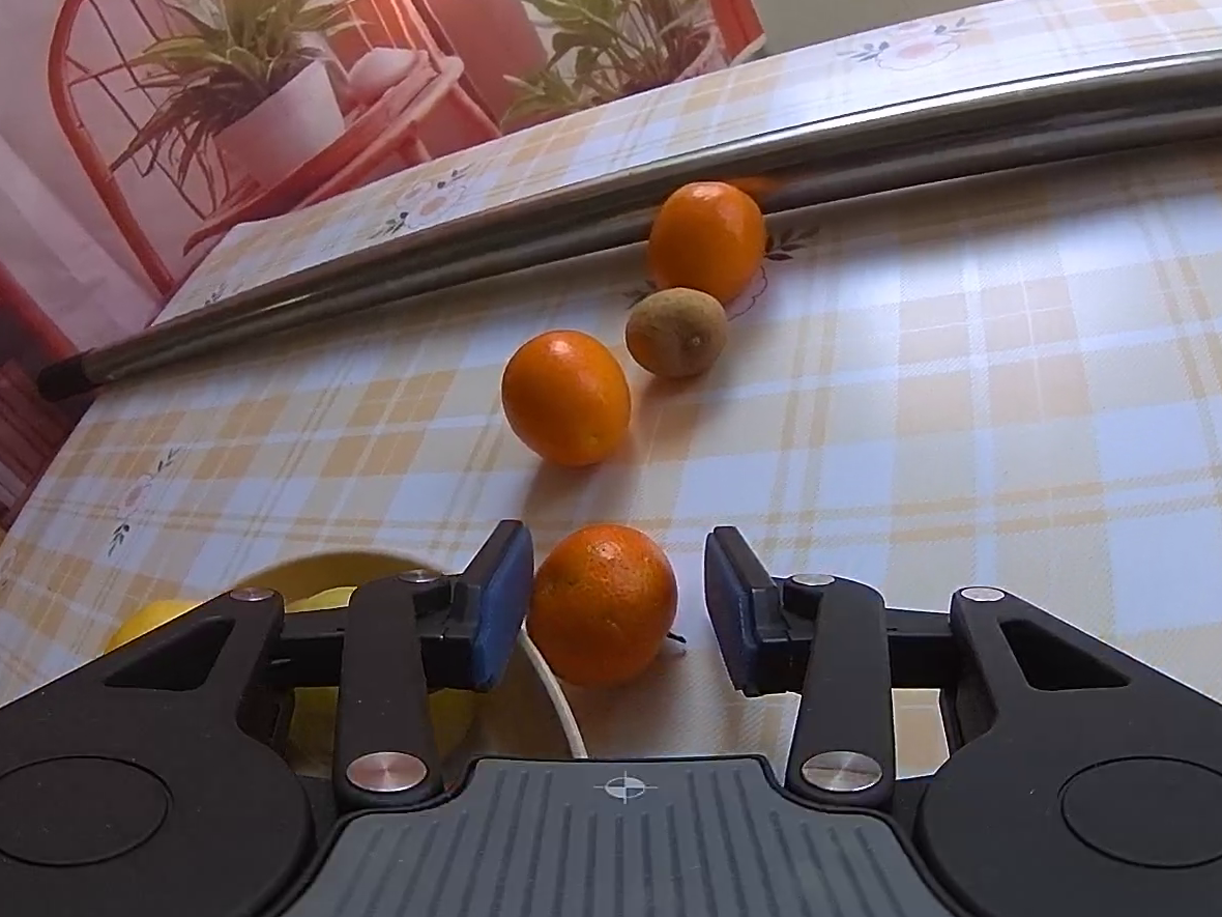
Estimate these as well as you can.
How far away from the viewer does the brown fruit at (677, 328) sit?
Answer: Around 21.3cm.
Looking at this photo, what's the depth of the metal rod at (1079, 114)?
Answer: Around 19.3cm.
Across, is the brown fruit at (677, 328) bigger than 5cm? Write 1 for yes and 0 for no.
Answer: 0
